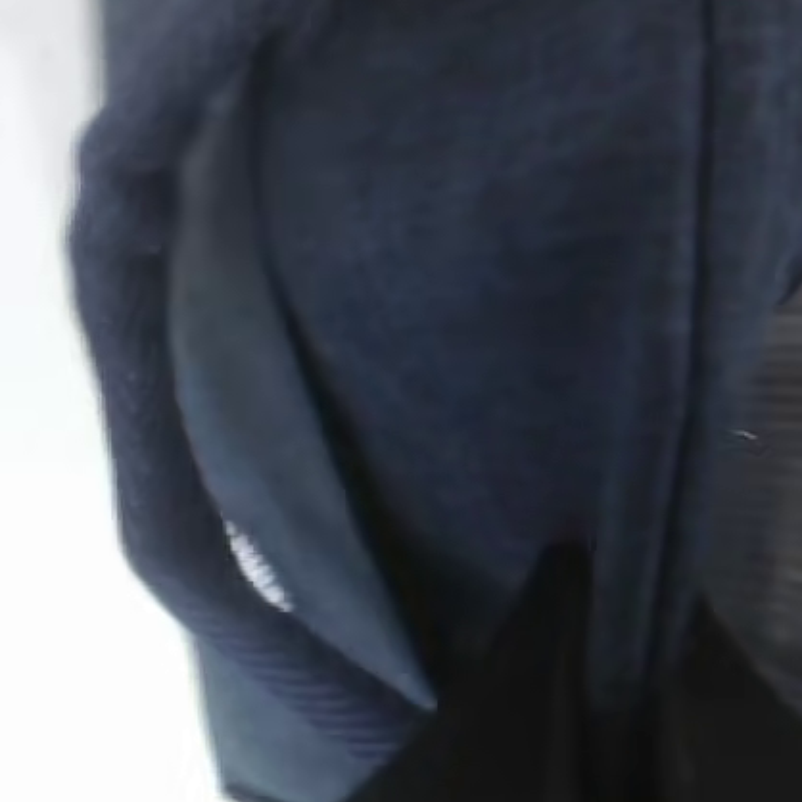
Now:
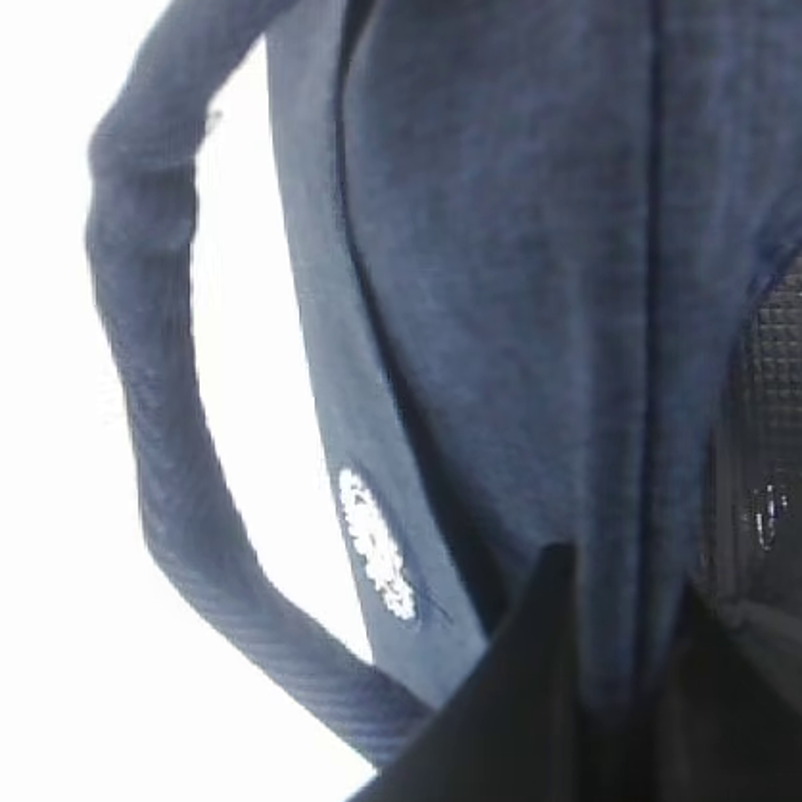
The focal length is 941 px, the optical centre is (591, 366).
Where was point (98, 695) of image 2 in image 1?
[148, 694]
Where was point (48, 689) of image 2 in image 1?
[102, 685]
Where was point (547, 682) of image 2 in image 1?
on the gripper
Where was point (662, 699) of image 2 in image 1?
on the gripper
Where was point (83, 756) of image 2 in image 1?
[124, 755]
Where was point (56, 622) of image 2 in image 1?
[119, 619]
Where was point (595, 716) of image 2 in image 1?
on the gripper
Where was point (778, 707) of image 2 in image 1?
on the gripper
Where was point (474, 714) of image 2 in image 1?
on the gripper
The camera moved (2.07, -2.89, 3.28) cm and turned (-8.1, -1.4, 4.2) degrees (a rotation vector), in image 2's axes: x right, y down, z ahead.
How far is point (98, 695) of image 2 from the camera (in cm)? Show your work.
Match in image 1: (148, 694)
Lens distortion: small
Corrected for the turn = (148, 694) rotated by (8.1, 1.4, -4.2) degrees = (212, 577)
Parallax in y = 577 − 695 = -118 px
Pixels from centre = 577 − 366 = 211 px
Depth = (focal length × move down − pixels from centre × move ahead) / parallax = (941 × (-2.89) − 211 × 3.28) / (-118) = (-2719.49 − 692.08) / (-118) = -3411.57 / (-118) = 28.9 cm
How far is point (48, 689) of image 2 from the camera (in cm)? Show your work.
Match in image 1: (102, 685)
Lens distortion: small
Corrected for the turn = (102, 685) rotated by (8.1, 1.4, -4.2) degrees = (168, 572)
Parallax in x = 168 − 48 = 120 px
Pixels from centre = 168 − 591 = -423 px
Depth = (focal length × move right − pixels from centre × move ahead) / parallax = (941 × 2.07 − (-423) × 3.28) / 120 = (1947.87 − (-1387.44)) / 120 = 3335.31 / 120 = 27.8 cm
